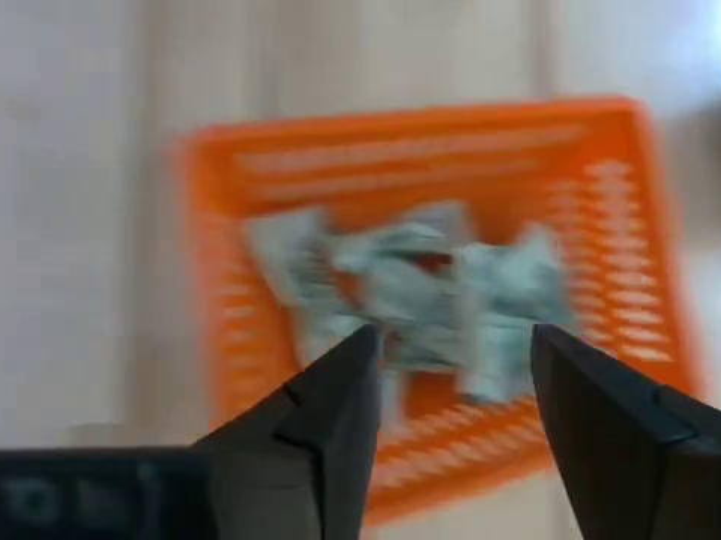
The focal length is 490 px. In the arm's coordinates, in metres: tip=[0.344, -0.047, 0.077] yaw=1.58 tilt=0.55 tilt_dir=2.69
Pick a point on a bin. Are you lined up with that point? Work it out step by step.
Bin: pixel (223, 203)
Going straight down, the gripper lands at: (395, 342)
Offset right in the picture ≈ -0.060 m
Offset up in the picture ≈ 0.043 m
Picture right, in the arm's axes = (cos(yaw), sin(yaw)) = (cos(1.58), sin(1.58)) = (-0.009, 1.000)
Picture up, in the arm's axes = (-sin(yaw), cos(yaw)) = (-1.000, -0.009)
Move = offset right * picture right + offset up * picture up = -0.060 * (-0.009, 1.000) + 0.043 * (-1.000, -0.009) = (-0.042, -0.060) m
Goal = tip + move = (0.344, -0.047) + (-0.042, -0.060) = (0.302, -0.107) m
Length of the move = sqrt((-0.042)^2 + (-0.060)^2) = 0.073 m
Lined up (within 0.02 m)? 0.073 >= 0.02, so no
